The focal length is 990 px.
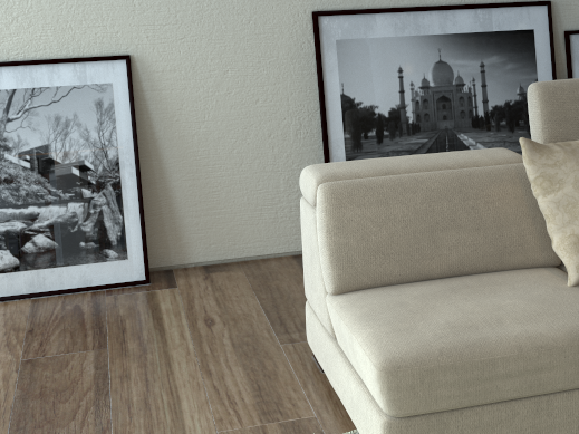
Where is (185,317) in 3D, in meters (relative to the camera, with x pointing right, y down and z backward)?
(-0.40, 0.39, -4.01)

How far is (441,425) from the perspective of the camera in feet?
8.47

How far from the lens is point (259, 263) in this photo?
4630 millimetres

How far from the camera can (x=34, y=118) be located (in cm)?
430

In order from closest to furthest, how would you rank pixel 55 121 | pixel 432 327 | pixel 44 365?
pixel 432 327 → pixel 44 365 → pixel 55 121

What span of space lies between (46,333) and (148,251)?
0.77 metres

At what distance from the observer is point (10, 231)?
4.32 metres

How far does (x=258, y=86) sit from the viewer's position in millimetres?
4502

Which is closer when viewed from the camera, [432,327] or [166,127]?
[432,327]

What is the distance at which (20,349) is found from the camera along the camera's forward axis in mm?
3792

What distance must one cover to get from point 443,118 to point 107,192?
156 cm

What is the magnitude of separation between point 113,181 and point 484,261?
6.30ft

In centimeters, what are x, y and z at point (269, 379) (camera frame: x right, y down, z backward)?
(-6, 54, -337)

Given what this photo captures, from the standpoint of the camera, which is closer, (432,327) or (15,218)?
(432,327)

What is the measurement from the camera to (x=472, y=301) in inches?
111

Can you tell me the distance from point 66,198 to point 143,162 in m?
0.37

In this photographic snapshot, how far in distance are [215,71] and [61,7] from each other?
0.70m

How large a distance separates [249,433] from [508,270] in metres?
0.94

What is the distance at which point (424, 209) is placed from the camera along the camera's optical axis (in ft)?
10.0

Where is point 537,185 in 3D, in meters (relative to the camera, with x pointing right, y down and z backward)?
(0.77, -0.10, -3.02)

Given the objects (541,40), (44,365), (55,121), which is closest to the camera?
(44,365)

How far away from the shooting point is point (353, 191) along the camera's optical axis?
3061mm

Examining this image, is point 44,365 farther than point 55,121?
No
